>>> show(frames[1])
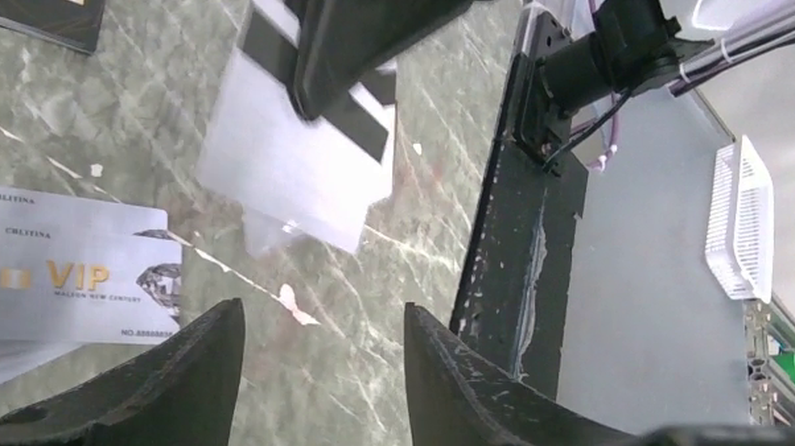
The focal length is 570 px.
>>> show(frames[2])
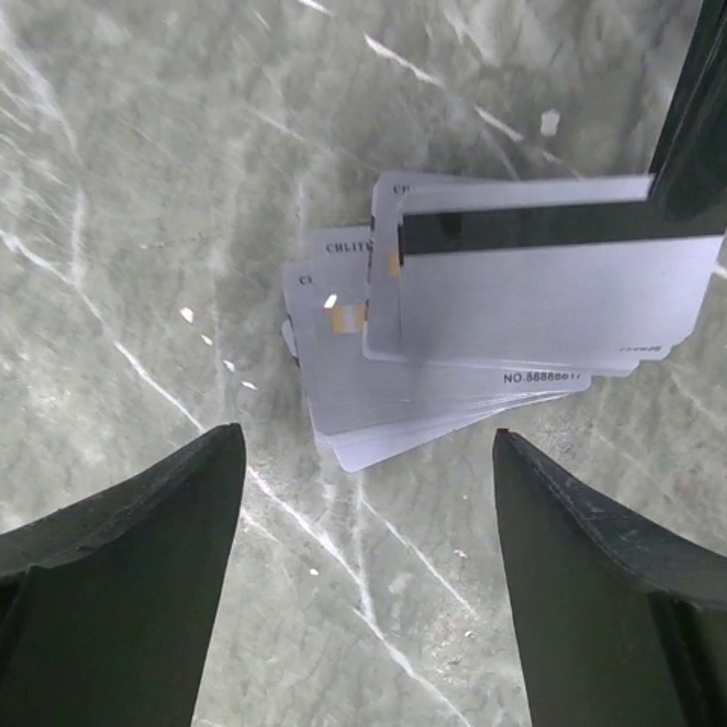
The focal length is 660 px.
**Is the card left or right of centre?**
right

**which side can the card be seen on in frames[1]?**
left

